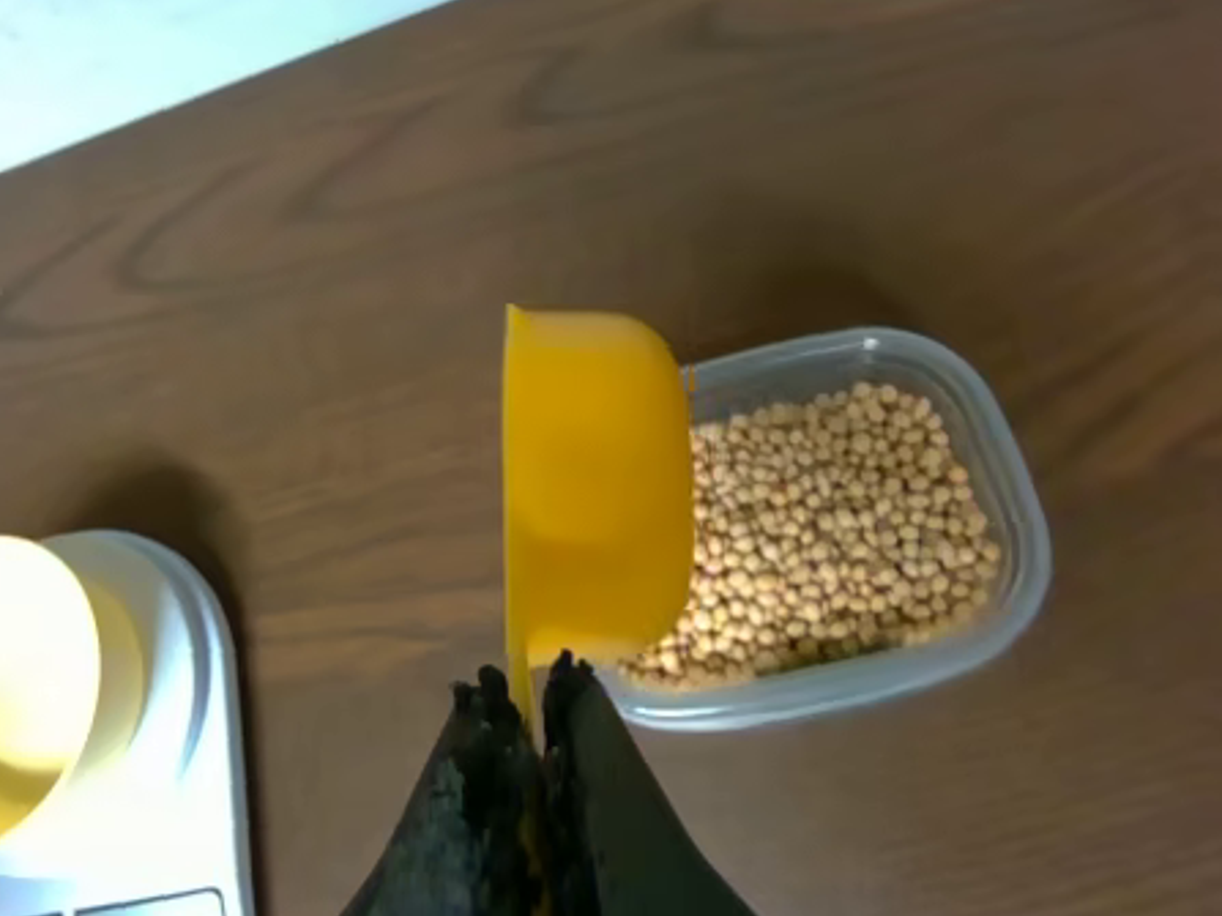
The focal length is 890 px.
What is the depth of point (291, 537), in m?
0.414
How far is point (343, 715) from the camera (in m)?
0.381
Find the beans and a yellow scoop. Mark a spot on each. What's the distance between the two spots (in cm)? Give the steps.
Beans: pixel (840, 512), depth ≈ 30.5 cm
Yellow scoop: pixel (594, 488), depth ≈ 10.5 cm
Offset in the image plane ≈ 10.7 cm
Depth offset = 30.5 - 10.5 = 20.0 cm
Straight-line distance = √(offset in the image plane² + depth offset²) = √(10.7² + 20.0²) = 22.7 cm
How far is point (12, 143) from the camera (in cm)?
52.7
